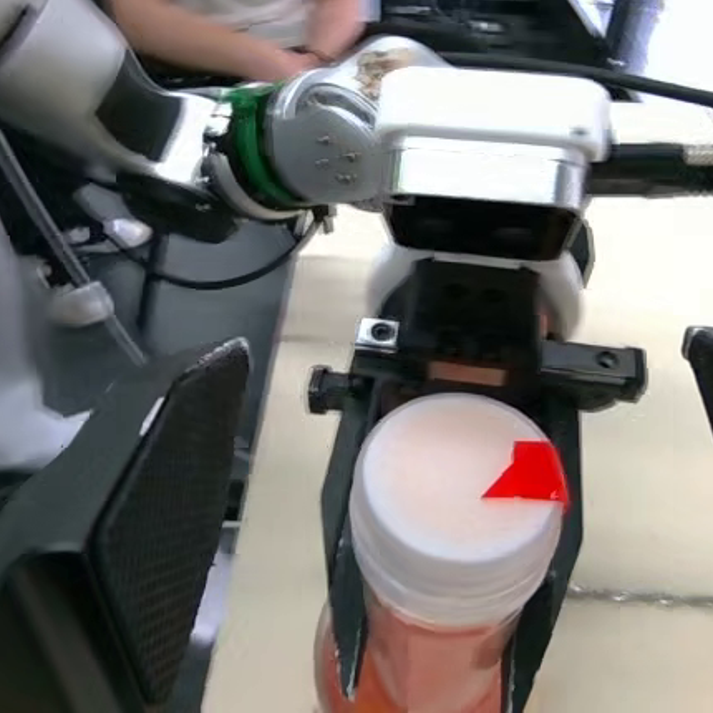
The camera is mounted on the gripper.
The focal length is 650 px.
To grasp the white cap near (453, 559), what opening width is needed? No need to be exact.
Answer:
4 cm
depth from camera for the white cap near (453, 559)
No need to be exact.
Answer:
10 cm
